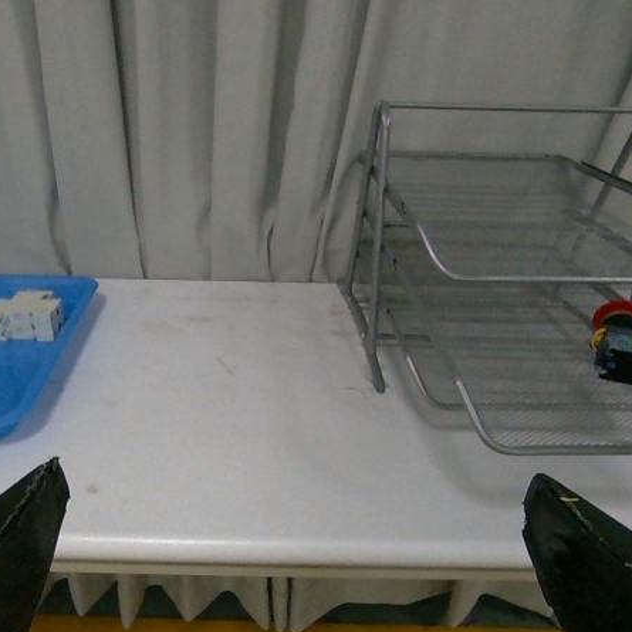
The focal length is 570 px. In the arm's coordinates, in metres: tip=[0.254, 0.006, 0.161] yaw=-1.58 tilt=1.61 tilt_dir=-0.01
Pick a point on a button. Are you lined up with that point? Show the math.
Button: pixel (621, 342)
Where the gripper would land if it went straight down: below the picture
Gap right in the picture: about 0.290 m
Gap up in the picture: about 0.304 m
Picture right, in the arm's axes = (cos(yaw), sin(yaw)) = (cos(-1.58), sin(-1.58)) = (-0.009, -1.000)
Picture up, in the arm's axes = (-sin(yaw), cos(yaw)) = (1.000, -0.009)
Move = gap right * picture right + gap up * picture up = 0.290 * (-0.009, -1.000) + 0.304 * (1.000, -0.009) = (0.301, -0.293) m
Goal = tip + move = (0.254, 0.006) + (0.301, -0.293) = (0.555, -0.287) m
Distance to move = sqrt(0.301^2 + (-0.293)^2) = 0.420 m
Lined up (within 0.02 m)? 0.420 >= 0.02, so no
